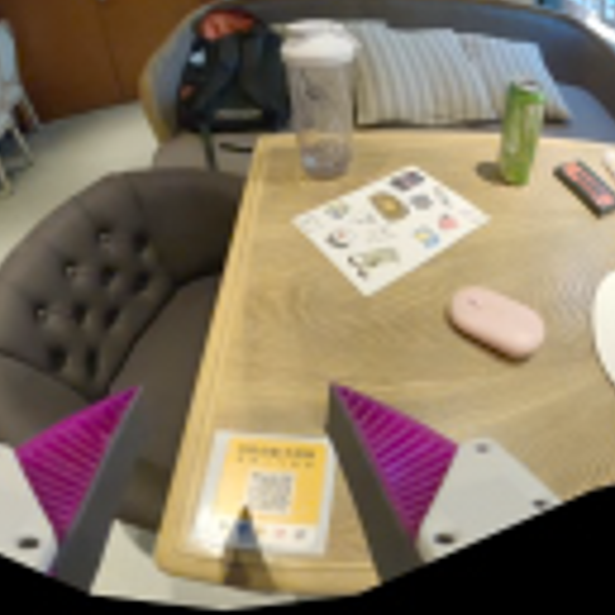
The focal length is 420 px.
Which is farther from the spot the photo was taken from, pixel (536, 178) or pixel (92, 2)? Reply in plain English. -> As for pixel (536, 178) and pixel (92, 2), the farther away is pixel (92, 2).
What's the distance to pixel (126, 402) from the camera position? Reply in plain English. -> As far as I can tell, pixel (126, 402) is 5.2in from the camera.
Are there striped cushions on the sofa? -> Yes, there are.
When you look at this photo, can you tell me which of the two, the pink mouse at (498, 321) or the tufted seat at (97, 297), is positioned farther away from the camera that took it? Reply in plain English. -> In terms of distance to the camera, between the pink mouse at (498, 321) and the tufted seat at (97, 297) the larger belongs to the tufted seat.
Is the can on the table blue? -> No, the can on the table is green.
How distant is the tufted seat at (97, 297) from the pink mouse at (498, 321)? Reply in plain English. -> The distance of the pink mouse at (498, 321) from the tufted seat at (97, 297) is about 23.9in.
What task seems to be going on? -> Picking up or tidying tabletop items
